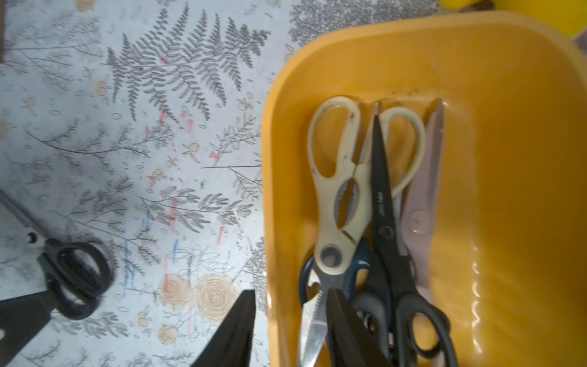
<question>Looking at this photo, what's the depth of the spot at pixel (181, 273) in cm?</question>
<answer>18.6</answer>
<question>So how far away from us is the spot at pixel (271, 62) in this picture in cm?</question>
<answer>17.7</answer>
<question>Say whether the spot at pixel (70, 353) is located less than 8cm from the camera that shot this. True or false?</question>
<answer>False.</answer>
